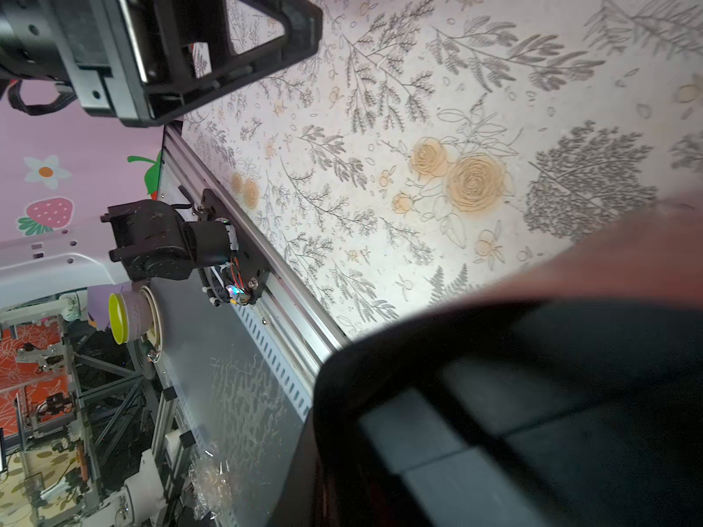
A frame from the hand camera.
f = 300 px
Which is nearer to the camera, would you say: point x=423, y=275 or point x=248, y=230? Point x=423, y=275 is the nearer one.
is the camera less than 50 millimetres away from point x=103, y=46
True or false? False
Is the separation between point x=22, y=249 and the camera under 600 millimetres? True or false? True
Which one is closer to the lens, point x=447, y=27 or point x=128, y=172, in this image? point x=447, y=27
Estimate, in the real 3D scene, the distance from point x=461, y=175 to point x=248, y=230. About 297 millimetres, straight-line.
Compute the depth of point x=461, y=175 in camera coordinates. Close to 224 millimetres.
